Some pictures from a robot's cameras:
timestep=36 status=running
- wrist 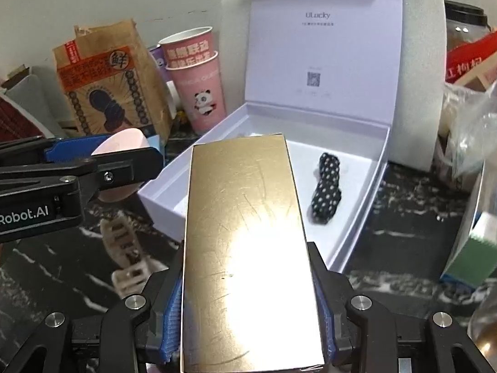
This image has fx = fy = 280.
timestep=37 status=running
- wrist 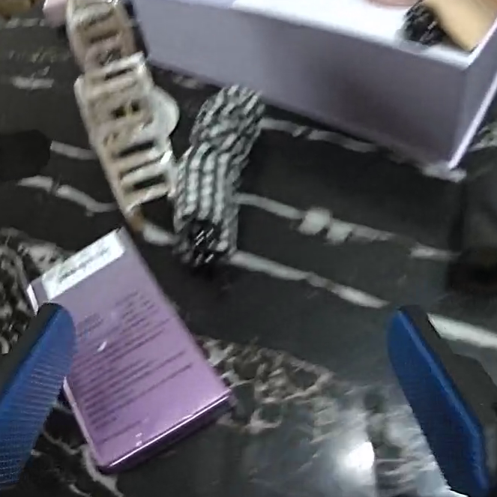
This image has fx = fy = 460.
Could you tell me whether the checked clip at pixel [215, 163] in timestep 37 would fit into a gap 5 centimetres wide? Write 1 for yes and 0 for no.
1
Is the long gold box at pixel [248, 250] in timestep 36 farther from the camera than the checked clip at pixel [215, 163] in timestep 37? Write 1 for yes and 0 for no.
0
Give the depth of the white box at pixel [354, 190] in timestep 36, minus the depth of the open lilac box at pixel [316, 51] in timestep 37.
10.4 centimetres.
